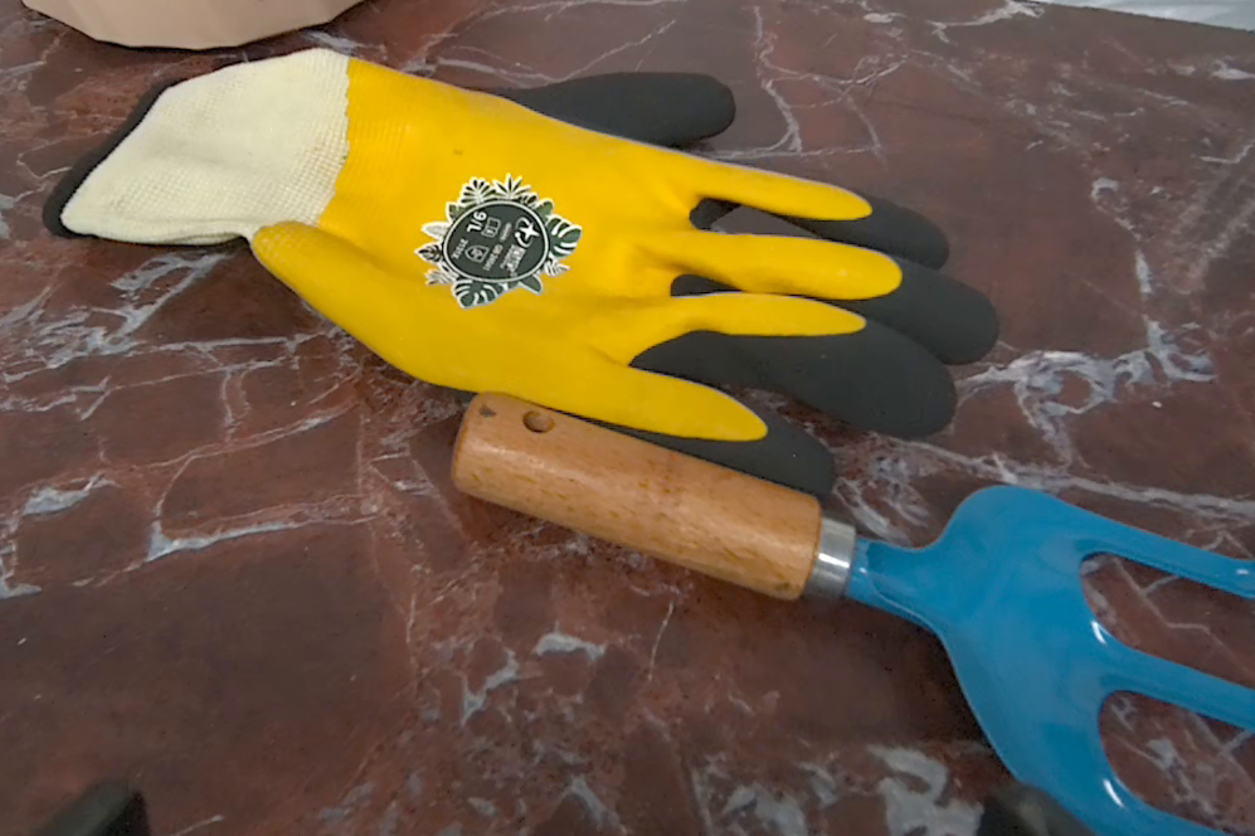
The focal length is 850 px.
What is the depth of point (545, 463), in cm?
18.7
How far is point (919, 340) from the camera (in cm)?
20.7
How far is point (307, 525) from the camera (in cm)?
19.5
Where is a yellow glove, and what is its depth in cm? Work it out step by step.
Pixel: (489, 237)
Opposite edges: (113, 145), (881, 351)
Apparent size = √((881 - 113)² + (351 - 145)²) = 795 px
Real size ≈ 21.7 cm
Distance from the camera = focal length · real size / apparent size = 850 · 21.7 / 795 = 23.2 cm
